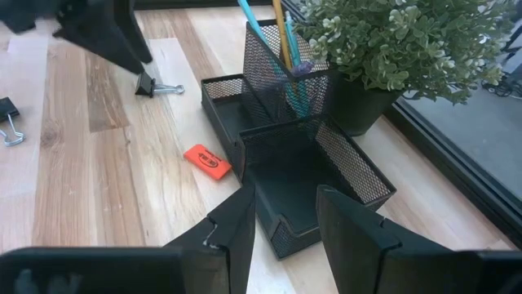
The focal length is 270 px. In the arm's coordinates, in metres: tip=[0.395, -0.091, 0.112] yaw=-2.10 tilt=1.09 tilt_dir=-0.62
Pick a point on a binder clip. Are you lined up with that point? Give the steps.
Binder clip: pixel (148, 88)
Spot straight below the gripper: (249, 281)
Error right in the picture ≈ -0.134 m
Error up in the picture ≈ 0.213 m
Picture right, in the arm's axes = (cos(yaw), sin(yaw)) = (cos(-2.10), sin(-2.10)) = (-0.505, -0.863)
Picture up, in the arm's axes = (-sin(yaw), cos(yaw)) = (0.863, -0.505)
Move = error right × picture right + error up × picture up = -0.134 × (-0.505, -0.863) + 0.213 × (0.863, -0.505) = (0.251, 0.008) m
Goal = tip + move = (0.395, -0.091) + (0.251, 0.008) = (0.646, -0.083) m
Length of the move = √(0.251² + 0.008²) = 0.251 m
Lined up (within 0.02 m)? 0.251 ≥ 0.02, so no
